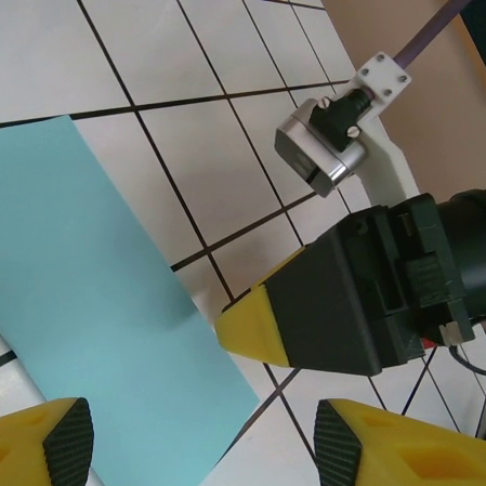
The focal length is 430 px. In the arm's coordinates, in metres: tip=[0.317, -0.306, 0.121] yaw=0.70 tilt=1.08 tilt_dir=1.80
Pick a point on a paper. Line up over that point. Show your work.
Paper: pixel (49, 248)
Going straight down, the gripper lands at: (24, 438)
Gap right in the image ≈ -0.004 m
Gap up in the image ≈ 0.084 m
Image right, in the arm's axes = (cos(yaw), sin(yaw)) = (cos(0.70), sin(0.70)) = (0.765, 0.644)
Image up, in the arm's axes = (-sin(yaw), cos(yaw)) = (-0.644, 0.765)
Move = gap right × image right + gap up × image up = -0.004 × (0.765, 0.644) + 0.084 × (-0.644, 0.765) = (-0.057, 0.062) m
Target = tip + move = (0.317, -0.306) + (-0.057, 0.062) = (0.260, -0.244) m
Length of the move = √((-0.057)² + 0.062²) = 0.084 m
Lined up before the move (within 0.02 m)? 0.084 ≥ 0.02, so no
